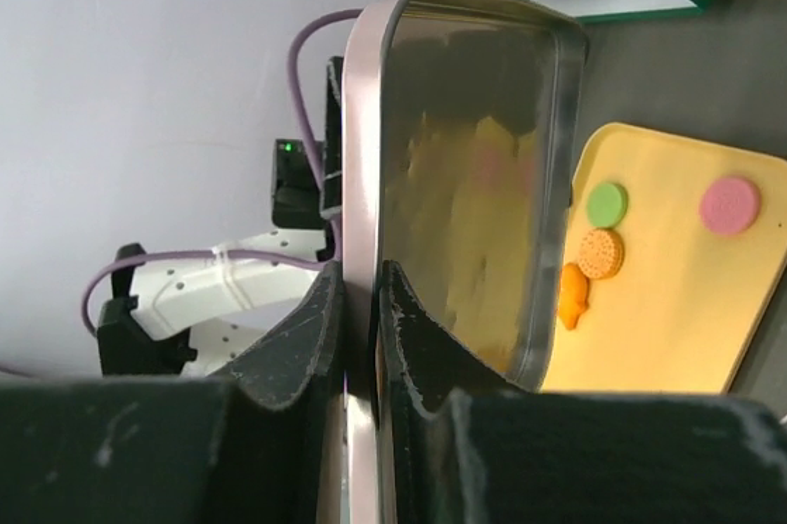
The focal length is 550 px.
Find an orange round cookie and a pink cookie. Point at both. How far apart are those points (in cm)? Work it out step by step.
Orange round cookie: at (599, 259), depth: about 50.8 cm
Pink cookie: at (731, 202), depth: about 41.0 cm
Gap in the image plane: about 8.1 cm
Depth gap = 50.8 - 41.0 = 9.8 cm
Distance = sqrt(gap in the image plane^2 + depth gap^2) = sqrt(8.1^2 + 9.8^2) = 12.7 cm
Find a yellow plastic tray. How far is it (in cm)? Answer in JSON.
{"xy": [665, 326], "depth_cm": 44.3}
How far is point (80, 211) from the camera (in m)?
0.810
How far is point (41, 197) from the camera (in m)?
0.789
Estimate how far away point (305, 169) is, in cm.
40.5
